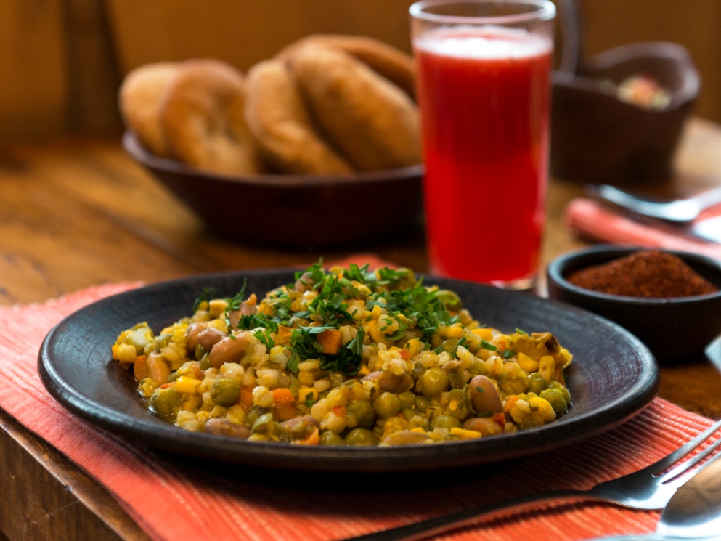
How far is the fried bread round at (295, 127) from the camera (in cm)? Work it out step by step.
Opposite edges: (261, 62), (332, 174)
Real size ≈ 7.5 cm
Size in pixels = √((332 - 261)² + (174 - 62)²) = 133 px
Focal length ≈ 2170 px
Depth = focal length · real size / size in pixels = 2170 · 7.5 / 133 = 122.4 cm
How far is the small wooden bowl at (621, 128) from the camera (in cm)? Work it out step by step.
Opposite edges: (551, 93), (699, 93)
Real size ≈ 9.1 cm
Size in pixels = 699 - 551 = 148 px
Depth = focal length · real size / size in pixels = 2170 · 9.1 / 148 = 133.4 cm
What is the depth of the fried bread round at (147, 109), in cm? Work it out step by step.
Opposite edges: (169, 62), (159, 155)
Real size ≈ 5.5 cm
Size in pixels = √((169 - 159)² + (155 - 62)²) = 94 px
Depth = focal length · real size / size in pixels = 2170 · 5.5 / 94 = 127.0 cm
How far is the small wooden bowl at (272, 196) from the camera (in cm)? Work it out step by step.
Opposite edges: (124, 148), (422, 183)
Real size ≈ 16.7 cm
Size in pixels = √((422 - 124)² + (183 - 148)²) = 300 px
Depth = focal length · real size / size in pixels = 2170 · 16.7 / 300 = 120.8 cm
